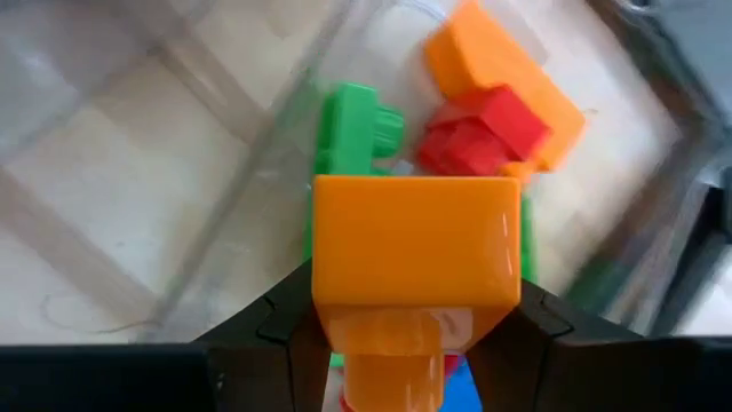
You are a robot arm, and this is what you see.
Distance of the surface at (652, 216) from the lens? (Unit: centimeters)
~24.7 cm.

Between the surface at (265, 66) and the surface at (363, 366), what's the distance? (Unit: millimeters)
~162 mm.

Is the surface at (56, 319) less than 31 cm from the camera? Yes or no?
Yes.

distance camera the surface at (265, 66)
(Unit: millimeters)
~196 mm.

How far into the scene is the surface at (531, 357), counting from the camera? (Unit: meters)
~0.064 m.

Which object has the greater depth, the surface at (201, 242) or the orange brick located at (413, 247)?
The surface at (201, 242).

